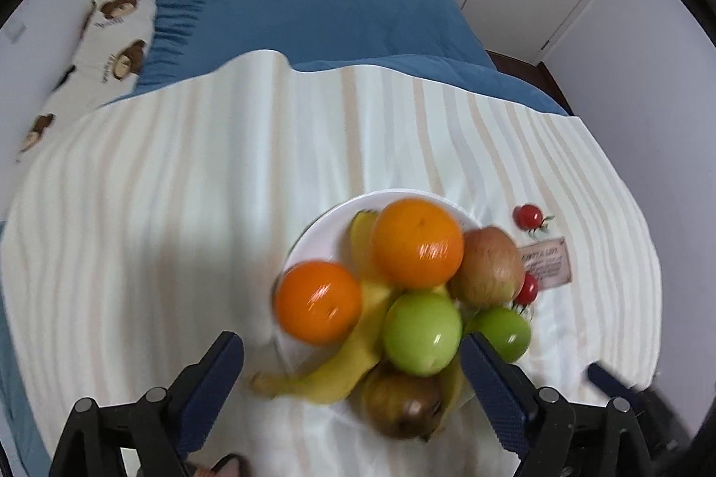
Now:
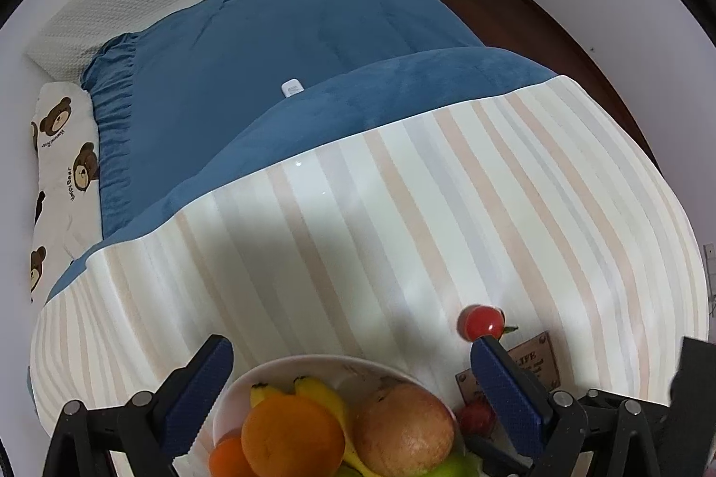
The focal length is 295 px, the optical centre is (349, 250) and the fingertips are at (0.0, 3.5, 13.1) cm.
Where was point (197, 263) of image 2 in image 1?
[345, 106]
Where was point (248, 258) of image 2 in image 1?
[387, 120]
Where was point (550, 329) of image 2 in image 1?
[566, 237]
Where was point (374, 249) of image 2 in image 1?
[466, 154]
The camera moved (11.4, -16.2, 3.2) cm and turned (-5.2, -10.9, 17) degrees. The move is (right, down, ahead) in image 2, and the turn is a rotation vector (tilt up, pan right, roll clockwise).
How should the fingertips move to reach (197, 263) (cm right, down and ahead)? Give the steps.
Same point in image 1: (345, 106)
Lens distortion: too large to triangulate
Depth ≈ 20.2 cm
Right of the camera ≈ -11.5 cm
Down from the camera ≈ 0.9 cm
From the fingertips = (right, down, depth) − fingertips = (-11.5, 0.9, 20.2) − (0.0, 3.5, 13.1) = (-11.5, -2.6, 7.1) cm
Between the fingers? no
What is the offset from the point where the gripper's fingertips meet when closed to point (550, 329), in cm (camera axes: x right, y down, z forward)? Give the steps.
Same point in image 1: (566, 237)
Lens distortion: too large to triangulate
Depth ≈ 16.8 cm
Right of the camera ≈ 14.3 cm
Down from the camera ≈ 5.6 cm
From the fingertips = (right, down, depth) − fingertips = (14.3, 5.6, 16.8) − (0.0, 3.5, 13.1) = (14.3, 2.1, 3.7) cm
Between the fingers? no
